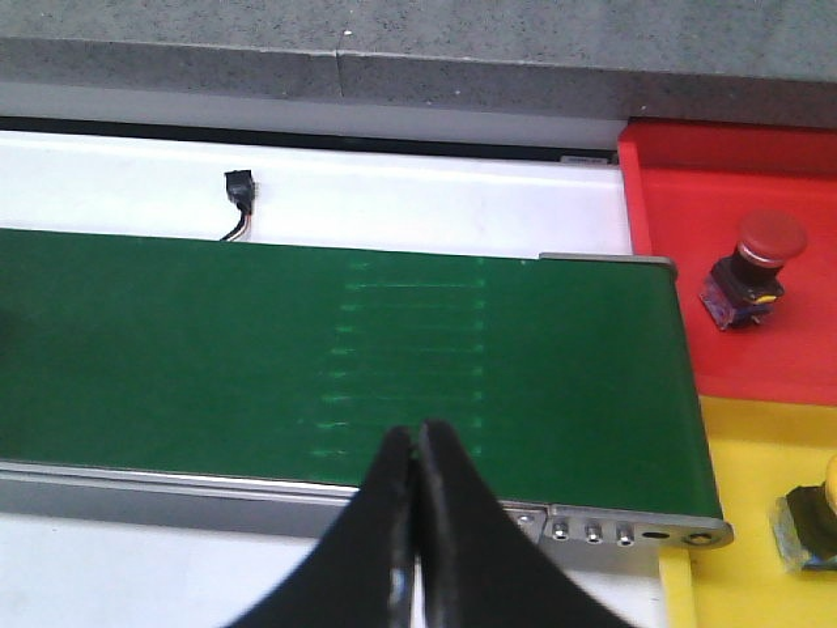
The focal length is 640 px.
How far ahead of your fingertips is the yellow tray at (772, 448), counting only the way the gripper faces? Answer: 223 mm
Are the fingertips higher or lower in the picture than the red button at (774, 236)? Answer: lower
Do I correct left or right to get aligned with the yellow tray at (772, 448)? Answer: right
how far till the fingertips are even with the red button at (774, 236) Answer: 267 mm
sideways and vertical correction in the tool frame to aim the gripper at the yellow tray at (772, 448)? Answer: right 201 mm; down 140 mm
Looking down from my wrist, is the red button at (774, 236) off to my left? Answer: no
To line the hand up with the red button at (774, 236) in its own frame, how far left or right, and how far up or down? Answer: right 203 mm; down 27 mm
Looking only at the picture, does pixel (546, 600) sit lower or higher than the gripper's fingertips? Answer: lower
